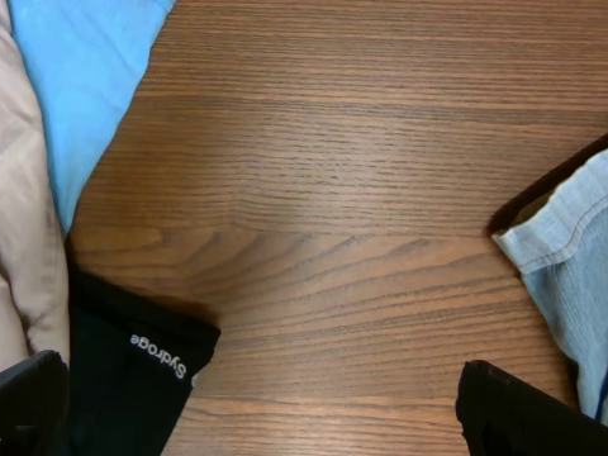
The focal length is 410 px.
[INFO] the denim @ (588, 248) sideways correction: right 233 mm
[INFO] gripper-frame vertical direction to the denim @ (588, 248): down
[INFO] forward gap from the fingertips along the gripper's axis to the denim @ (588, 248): 187 mm
